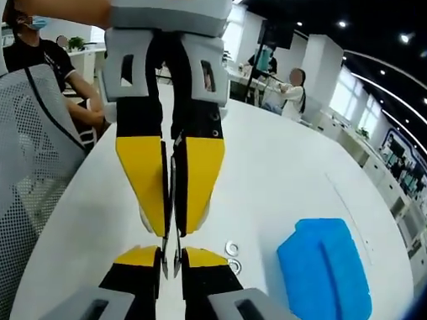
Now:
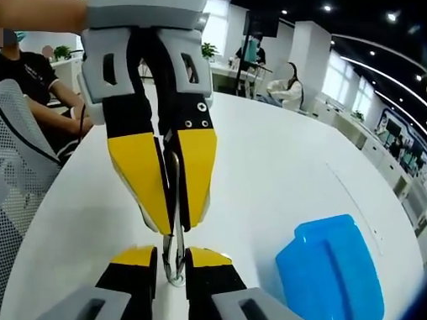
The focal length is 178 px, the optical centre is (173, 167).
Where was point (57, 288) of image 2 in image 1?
[84, 266]
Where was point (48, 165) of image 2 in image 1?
[74, 152]
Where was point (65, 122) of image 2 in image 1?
[82, 112]
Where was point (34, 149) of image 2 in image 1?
[64, 135]
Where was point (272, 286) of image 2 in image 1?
[274, 276]
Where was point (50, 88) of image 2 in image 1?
[67, 78]
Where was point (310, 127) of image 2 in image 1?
[315, 140]
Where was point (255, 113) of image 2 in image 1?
[263, 122]
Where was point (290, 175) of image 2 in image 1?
[292, 182]
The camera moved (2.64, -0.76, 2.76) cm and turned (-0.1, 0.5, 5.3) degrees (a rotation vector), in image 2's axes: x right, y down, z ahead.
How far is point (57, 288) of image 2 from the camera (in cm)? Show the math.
Same point in image 1: (84, 266)
Lens distortion: too large to triangulate
Depth ≈ 10.4 cm
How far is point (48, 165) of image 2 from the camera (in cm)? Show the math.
Same point in image 1: (74, 152)
Lens distortion: too large to triangulate
Depth ≈ 20.8 cm
